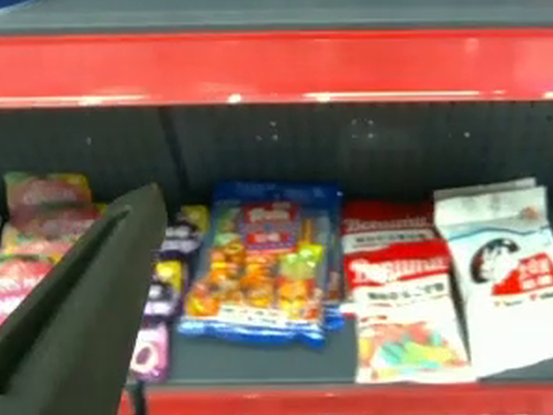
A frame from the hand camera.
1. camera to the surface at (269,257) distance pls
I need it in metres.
Its depth is about 0.713 m.
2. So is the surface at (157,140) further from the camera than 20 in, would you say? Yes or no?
Yes
